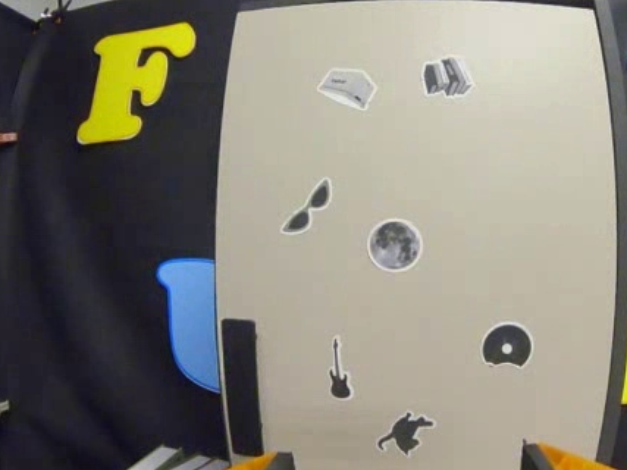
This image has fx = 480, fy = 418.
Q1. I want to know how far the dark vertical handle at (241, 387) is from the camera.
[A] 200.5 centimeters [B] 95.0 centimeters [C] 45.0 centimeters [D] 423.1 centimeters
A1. C

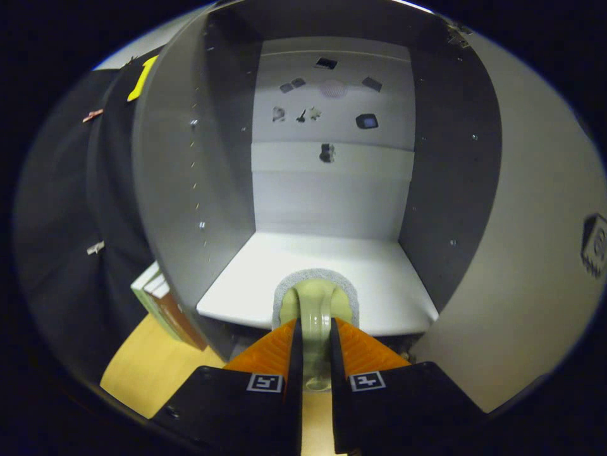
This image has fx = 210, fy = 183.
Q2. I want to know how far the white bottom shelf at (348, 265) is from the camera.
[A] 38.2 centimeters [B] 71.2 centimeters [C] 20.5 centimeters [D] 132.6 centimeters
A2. A

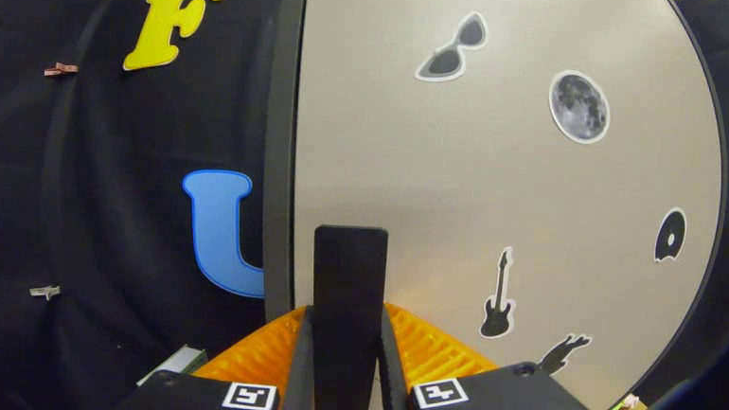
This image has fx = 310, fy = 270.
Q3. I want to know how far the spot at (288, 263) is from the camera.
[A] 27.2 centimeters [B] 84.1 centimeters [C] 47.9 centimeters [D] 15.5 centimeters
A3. D

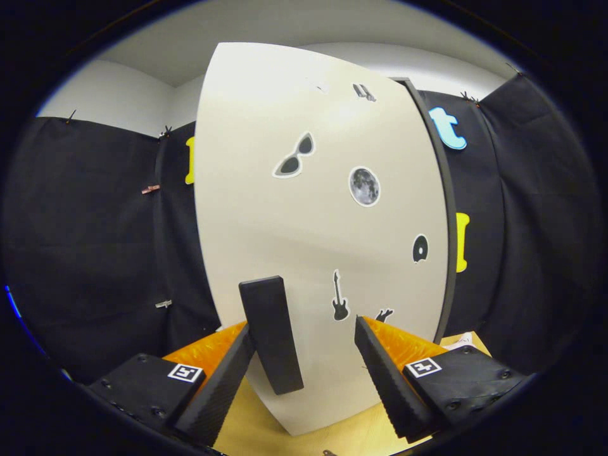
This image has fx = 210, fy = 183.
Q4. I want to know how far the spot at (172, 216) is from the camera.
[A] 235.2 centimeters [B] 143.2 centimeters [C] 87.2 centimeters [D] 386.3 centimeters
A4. C

